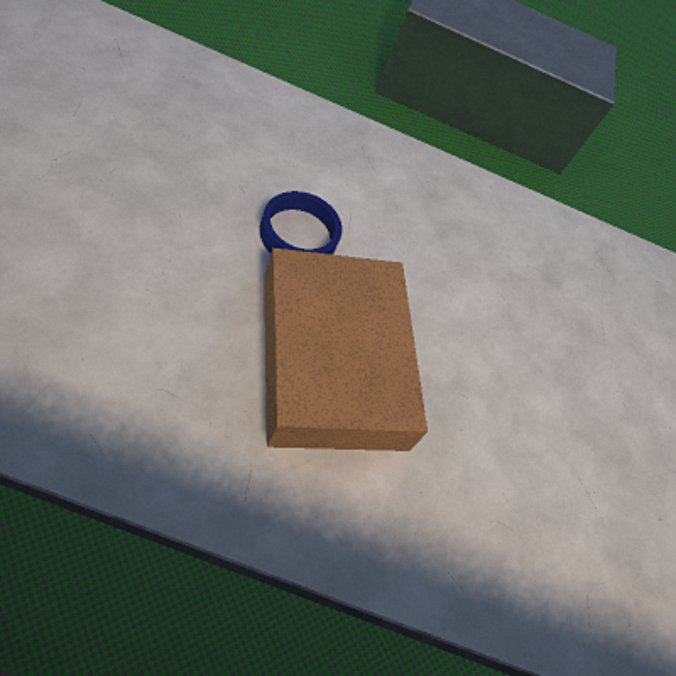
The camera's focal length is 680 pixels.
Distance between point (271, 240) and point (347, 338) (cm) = 16
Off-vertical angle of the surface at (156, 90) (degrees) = 90
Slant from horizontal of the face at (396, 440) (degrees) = 90
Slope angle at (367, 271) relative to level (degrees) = 0
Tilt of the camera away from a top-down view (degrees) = 34
